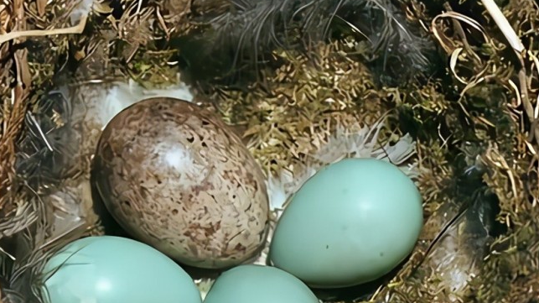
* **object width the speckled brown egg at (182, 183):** 1.7 centimetres
